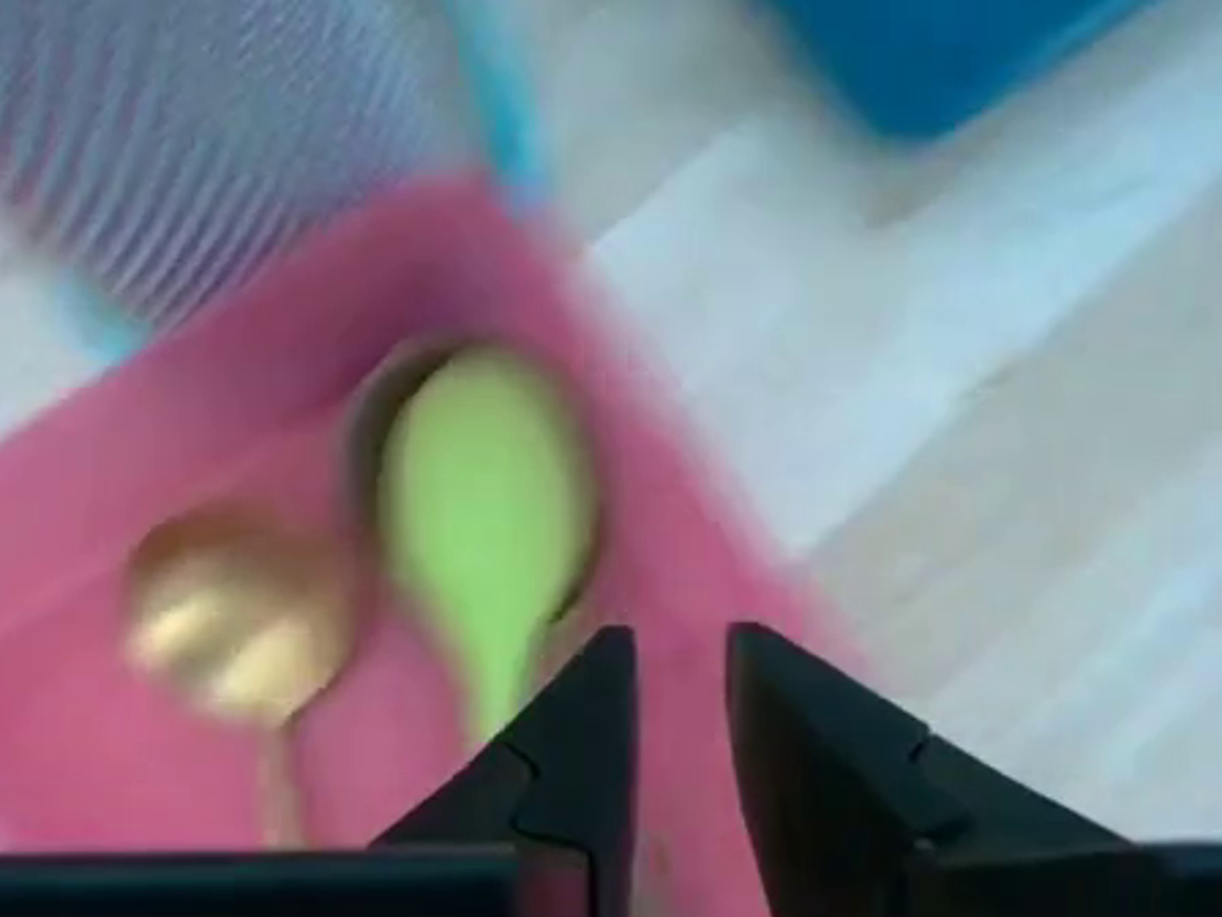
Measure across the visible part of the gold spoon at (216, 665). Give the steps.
Actual size ≈ 4.3 cm
Endpoints: (128, 641), (320, 695)
Apparent size = sqrt((320 - 128)^2 + (695 - 641)^2) = 199 px
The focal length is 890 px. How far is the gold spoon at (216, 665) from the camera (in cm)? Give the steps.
Distance = focal length * actual size / apparent size = 890 * 4.3 / 199 = 19.2 cm
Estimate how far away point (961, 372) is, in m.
0.216
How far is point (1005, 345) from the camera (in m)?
0.217
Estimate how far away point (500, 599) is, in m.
0.180
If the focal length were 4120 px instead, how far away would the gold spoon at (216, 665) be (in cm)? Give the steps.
Distance = focal length * actual size / apparent size = 4120 * 4.3 / 199 = 89.0 cm
